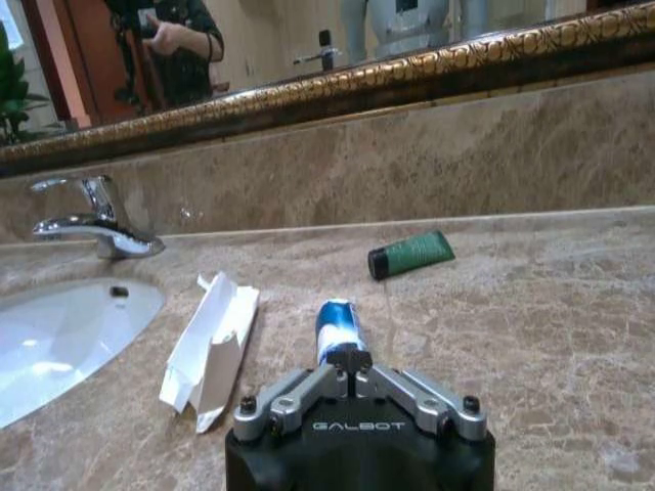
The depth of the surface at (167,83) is 1.516 meters.
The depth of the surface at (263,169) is 0.564 meters.
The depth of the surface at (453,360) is 0.262 meters.
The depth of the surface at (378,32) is 1.225 meters.
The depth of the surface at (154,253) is 0.590 meters.
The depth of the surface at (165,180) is 0.632 meters.
